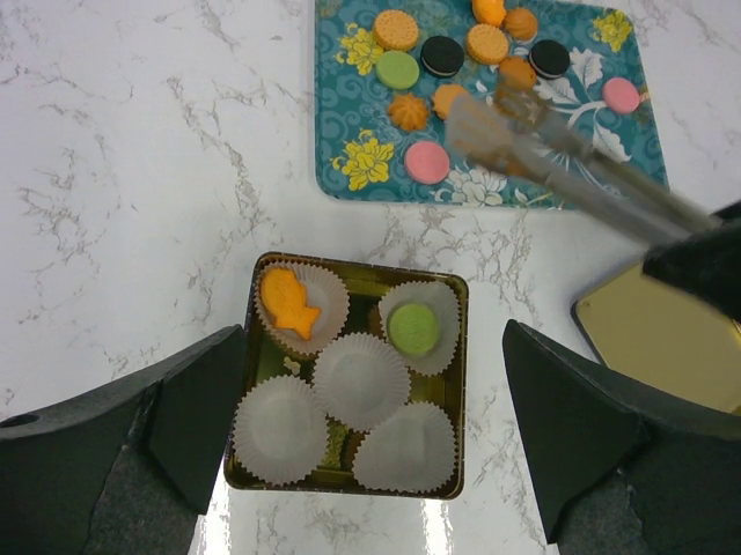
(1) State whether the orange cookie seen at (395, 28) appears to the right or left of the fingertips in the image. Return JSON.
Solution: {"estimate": "right"}
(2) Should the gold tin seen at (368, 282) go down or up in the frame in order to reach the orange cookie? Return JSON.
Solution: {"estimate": "up"}
